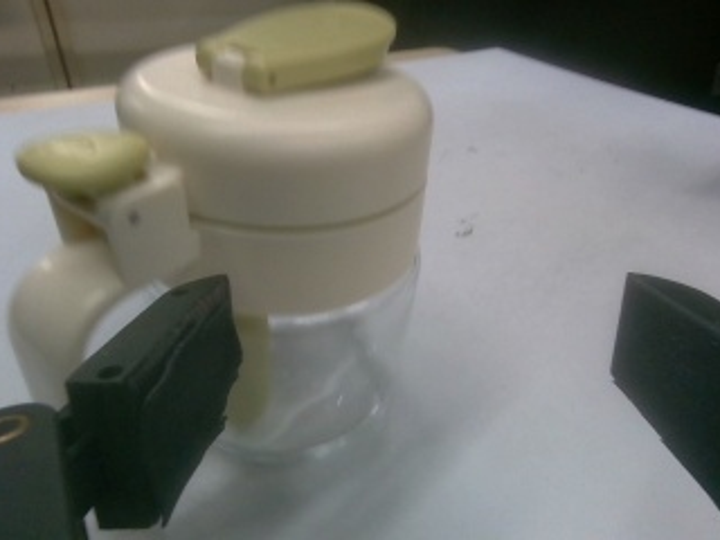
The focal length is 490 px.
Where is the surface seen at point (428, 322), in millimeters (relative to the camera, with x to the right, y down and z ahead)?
(32, 25, 229)

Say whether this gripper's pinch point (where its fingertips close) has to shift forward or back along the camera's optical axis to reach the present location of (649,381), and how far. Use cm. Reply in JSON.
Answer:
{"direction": "back", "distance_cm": 3.5}

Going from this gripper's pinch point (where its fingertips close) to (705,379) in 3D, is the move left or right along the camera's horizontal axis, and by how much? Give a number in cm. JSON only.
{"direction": "right", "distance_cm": 3.5}

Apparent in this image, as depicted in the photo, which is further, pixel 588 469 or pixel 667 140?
pixel 667 140

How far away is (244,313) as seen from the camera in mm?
116

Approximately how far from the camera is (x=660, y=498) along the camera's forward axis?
0.17 m

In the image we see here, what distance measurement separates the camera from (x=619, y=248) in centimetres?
29.4

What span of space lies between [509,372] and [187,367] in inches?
6.42

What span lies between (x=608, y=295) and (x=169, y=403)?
0.805 feet

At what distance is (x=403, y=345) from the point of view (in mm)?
216

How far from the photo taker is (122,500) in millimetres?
66

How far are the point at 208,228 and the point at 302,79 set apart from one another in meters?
0.04

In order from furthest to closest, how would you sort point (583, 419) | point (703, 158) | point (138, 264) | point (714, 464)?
point (703, 158) → point (583, 419) → point (138, 264) → point (714, 464)

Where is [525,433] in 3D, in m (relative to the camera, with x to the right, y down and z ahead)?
(0.063, 0.062, 0.184)

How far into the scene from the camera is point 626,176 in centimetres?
38.1

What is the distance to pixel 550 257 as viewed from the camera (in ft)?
0.92

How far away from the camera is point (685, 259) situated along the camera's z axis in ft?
0.95

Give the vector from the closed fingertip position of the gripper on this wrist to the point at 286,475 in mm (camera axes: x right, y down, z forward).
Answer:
(-38, 61, 51)

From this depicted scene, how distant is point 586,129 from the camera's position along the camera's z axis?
0.46 metres

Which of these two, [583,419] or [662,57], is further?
[662,57]

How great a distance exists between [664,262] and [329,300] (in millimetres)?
251

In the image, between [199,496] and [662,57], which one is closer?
[199,496]

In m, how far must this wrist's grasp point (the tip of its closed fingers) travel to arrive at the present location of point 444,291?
0.14

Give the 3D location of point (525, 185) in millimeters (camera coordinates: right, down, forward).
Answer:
(121, -62, 352)

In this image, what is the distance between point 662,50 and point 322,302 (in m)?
0.77

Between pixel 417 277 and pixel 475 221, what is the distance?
7.9 centimetres

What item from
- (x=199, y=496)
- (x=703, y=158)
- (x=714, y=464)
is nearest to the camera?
(x=714, y=464)
